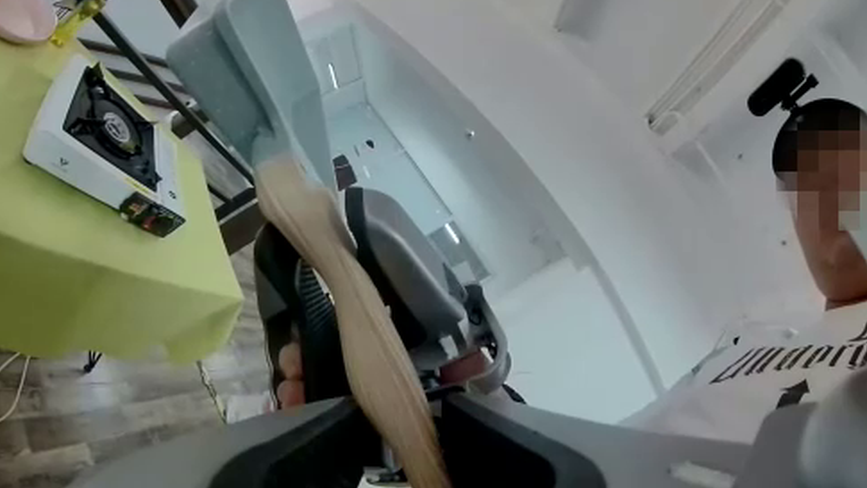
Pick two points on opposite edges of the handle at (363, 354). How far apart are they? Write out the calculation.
True span ~ 2.3 cm
Edges: (344, 364), (399, 338)
Apparent span = sqrt((399 - 344)**2 + (364 - 338)**2) = 61 px
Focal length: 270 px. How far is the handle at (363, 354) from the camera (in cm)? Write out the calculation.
Distance = focal length * true span / apparent span = 270 * 2.3 / 61 = 10.2 cm
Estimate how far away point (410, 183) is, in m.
3.748
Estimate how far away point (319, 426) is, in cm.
7.9
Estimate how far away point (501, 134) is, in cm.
150.5
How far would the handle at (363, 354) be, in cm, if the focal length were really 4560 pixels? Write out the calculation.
Distance = focal length * true span / apparent span = 4560 * 2.3 / 61 = 171.9 cm
